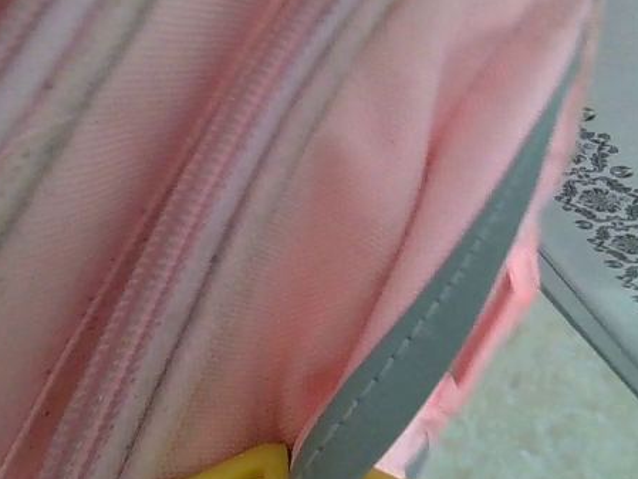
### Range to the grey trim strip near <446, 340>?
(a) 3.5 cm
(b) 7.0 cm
b

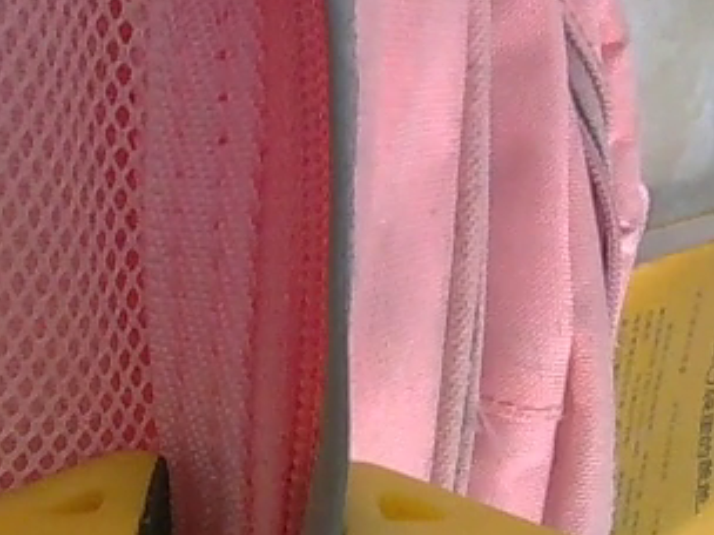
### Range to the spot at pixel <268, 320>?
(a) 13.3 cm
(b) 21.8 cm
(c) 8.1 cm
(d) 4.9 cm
c

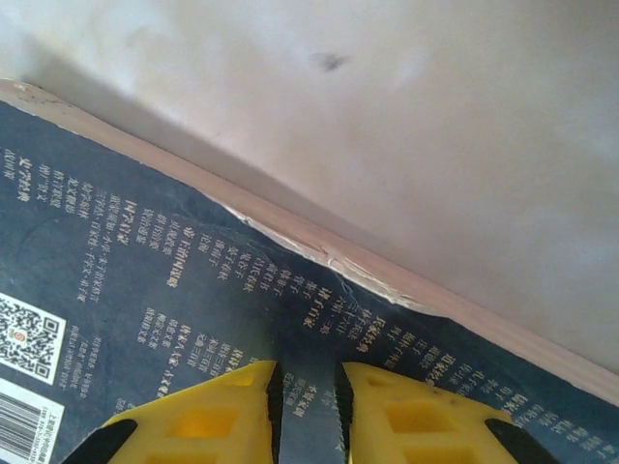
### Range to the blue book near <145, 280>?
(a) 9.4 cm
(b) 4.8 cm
a

